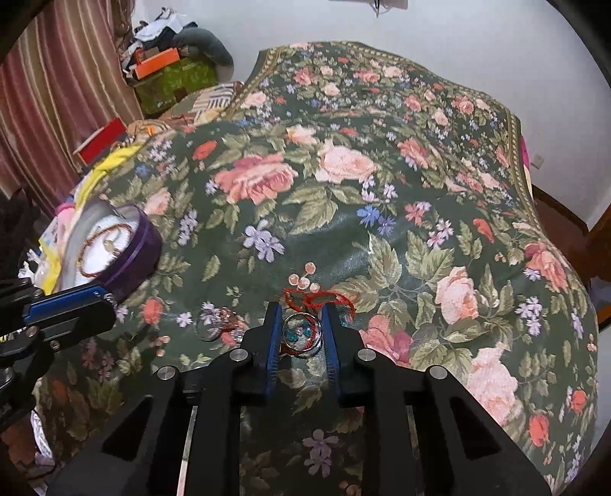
> Relative to the camera, is the spot at pixel (150, 203) nearer than the floral bedspread at pixel (382, 229)? Write 1 for yes and 0 for no.
0
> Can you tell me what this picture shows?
A black and blue gripper reaches toward a small piece of red and silver jewelry on a bed with a dark green floral cover, with a purple-sided round container to the left.
> How far away from the viewer does the spot at pixel (153, 192) sit?
20.7 centimetres
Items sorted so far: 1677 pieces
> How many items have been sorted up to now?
1677 pieces
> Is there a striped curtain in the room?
Yes, a striped curtain hangs at the upper left.
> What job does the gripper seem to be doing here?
Picking up jewelry
> what is the distance from camera to the spot at pixel (392, 313) minus the distance to the spot at pixel (173, 369)
6.1 centimetres
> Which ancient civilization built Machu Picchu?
The Inca
